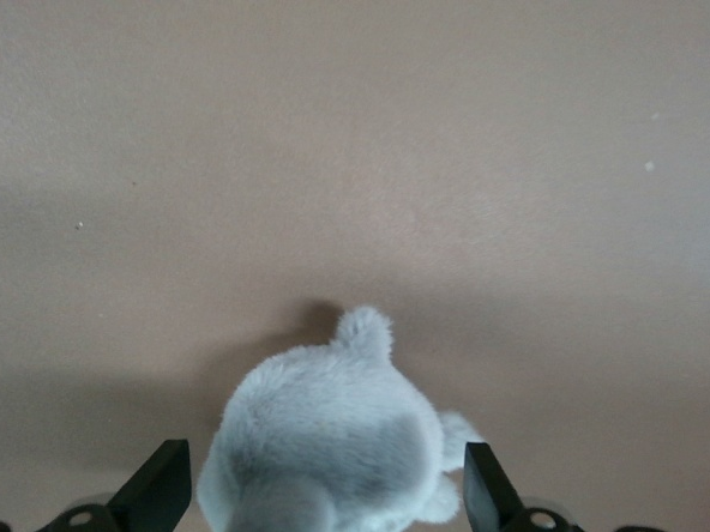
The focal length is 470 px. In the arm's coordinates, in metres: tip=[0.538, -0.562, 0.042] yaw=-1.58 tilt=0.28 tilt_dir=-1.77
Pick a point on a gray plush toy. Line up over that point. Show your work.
Gray plush toy: at (324, 463)
Where the gripper would land: (327, 468)
Error right in the picture ≈ -0.005 m
Error up in the picture ≈ 0.013 m
Picture right, in the arm's axes = (cos(yaw), sin(yaw)) = (cos(-1.58), sin(-1.58)) = (-0.009, -1.000)
Picture up, in the arm's axes = (-sin(yaw), cos(yaw)) = (1.000, -0.009)
Move = error right * picture right + error up * picture up = -0.005 * (-0.009, -1.000) + 0.013 * (1.000, -0.009) = (0.013, 0.005) m
Target = tip + move = (0.538, -0.562) + (0.013, 0.005) = (0.551, -0.557) m
Length of the move = sqrt(0.013^2 + 0.005^2) = 0.014 m
Lined up before the move (within 0.02 m)? 0.014 < 0.02, so yes
